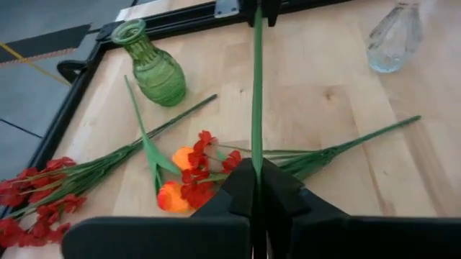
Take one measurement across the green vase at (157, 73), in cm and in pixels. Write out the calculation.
Physical span: about 13.7 cm
Endpoints: (127, 21), (176, 104)
Span in the image = sqrt((176 - 127)^2 + (104 - 21)^2) = 96 px
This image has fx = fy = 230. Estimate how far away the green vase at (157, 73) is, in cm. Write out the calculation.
Depth = focal length * physical span / span in the image = 230 * 13.7 / 96 = 32.8 cm
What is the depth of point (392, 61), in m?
0.314
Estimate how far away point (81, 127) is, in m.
0.424
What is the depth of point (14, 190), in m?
0.330
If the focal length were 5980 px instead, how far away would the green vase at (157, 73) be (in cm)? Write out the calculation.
Depth = focal length * physical span / span in the image = 5980 * 13.7 / 96 = 853.4 cm
